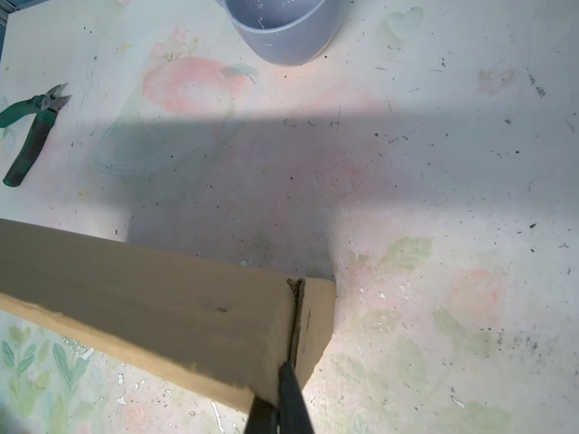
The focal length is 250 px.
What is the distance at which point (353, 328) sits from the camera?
251 millimetres

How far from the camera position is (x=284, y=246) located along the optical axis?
280 millimetres

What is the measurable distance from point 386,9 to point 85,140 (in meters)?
0.45

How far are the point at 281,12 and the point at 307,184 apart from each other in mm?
195

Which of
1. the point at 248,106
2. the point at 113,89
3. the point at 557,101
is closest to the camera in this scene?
the point at 557,101

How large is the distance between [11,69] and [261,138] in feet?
1.87

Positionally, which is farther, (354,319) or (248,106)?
(248,106)

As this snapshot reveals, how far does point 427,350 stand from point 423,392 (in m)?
0.04

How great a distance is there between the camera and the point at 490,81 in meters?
0.25

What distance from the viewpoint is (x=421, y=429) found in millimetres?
226

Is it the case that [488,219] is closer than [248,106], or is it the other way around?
[488,219]

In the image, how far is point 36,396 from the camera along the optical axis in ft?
1.13

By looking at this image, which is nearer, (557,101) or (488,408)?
(488,408)

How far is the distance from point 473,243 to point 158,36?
47.0 centimetres

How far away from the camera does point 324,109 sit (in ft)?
0.95

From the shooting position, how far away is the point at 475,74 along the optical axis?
0.847 feet

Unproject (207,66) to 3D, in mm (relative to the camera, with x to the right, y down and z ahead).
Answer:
(-111, -187, 342)

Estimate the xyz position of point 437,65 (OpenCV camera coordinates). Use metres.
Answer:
(0.145, -0.139, 0.268)

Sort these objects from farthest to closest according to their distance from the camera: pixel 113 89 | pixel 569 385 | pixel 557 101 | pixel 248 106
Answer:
1. pixel 113 89
2. pixel 248 106
3. pixel 557 101
4. pixel 569 385

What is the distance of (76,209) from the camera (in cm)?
37.3

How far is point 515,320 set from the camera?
222mm

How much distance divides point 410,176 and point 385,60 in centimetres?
12.0

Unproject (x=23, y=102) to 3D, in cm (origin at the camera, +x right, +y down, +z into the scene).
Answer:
(-46.9, -18.8, 42.2)
